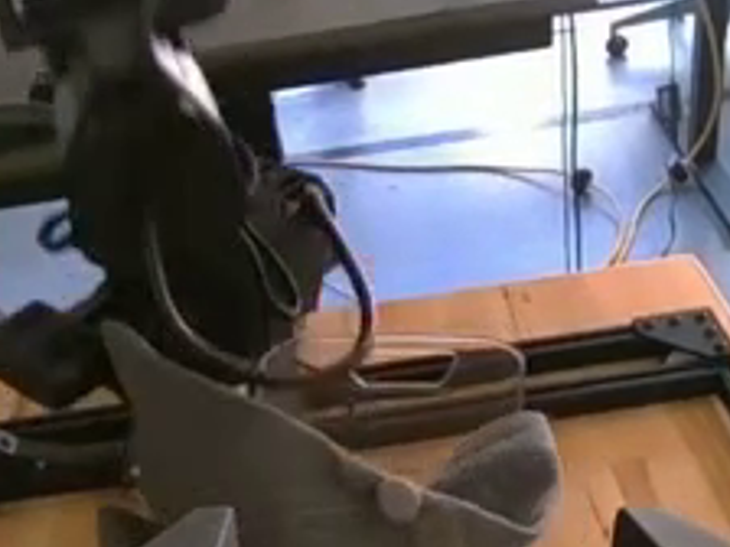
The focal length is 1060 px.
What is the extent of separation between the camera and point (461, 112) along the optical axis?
3.465 meters

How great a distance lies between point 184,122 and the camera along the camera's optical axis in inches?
13.82

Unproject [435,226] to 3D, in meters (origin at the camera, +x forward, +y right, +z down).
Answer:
(2.876, 0.187, -0.121)

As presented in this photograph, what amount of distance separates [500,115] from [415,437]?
107.77 inches

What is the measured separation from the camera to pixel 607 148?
3.140 metres

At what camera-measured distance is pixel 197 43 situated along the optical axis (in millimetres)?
1164

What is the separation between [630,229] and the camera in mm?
2695

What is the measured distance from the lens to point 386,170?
3.184 metres

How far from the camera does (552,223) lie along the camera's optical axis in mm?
2814

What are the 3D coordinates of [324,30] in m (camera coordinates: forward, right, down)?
(1.144, -0.044, -0.255)

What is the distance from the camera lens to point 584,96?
3.458m

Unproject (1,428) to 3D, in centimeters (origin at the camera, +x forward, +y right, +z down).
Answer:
(82.4, -29.0, 12.4)

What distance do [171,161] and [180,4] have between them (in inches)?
2.70

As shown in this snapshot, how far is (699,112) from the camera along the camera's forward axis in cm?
296.9

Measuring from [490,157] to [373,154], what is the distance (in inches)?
14.43
